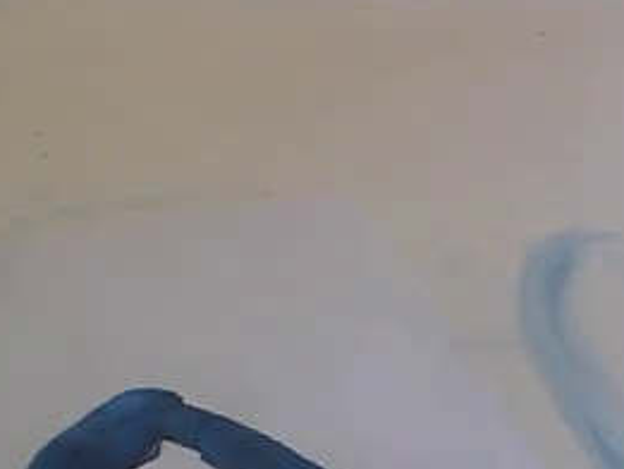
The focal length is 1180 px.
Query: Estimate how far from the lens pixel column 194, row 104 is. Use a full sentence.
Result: Looking through the camera, pixel column 194, row 104 is about 58.9 centimeters away.
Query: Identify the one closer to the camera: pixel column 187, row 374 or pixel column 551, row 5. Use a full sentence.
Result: Between pixel column 187, row 374 and pixel column 551, row 5, the lens is nearest to pixel column 187, row 374.
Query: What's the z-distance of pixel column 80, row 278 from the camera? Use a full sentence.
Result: Pixel column 80, row 278 lies at roughly 45.4 centimeters from the camera.
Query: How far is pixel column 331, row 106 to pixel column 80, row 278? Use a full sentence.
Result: A straight line from pixel column 331, row 106 to pixel column 80, row 278 would be 18.5 centimeters long.
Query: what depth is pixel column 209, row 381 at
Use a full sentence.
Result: From the viewpoint of this photo, pixel column 209, row 381 is 40.3 centimeters away.
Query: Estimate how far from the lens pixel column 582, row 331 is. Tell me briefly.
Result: Pixel column 582, row 331 is at a depth of 43.2 centimeters.
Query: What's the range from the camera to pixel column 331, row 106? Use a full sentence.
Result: From the viewpoint of this photo, pixel column 331, row 106 is 58.8 centimeters away.
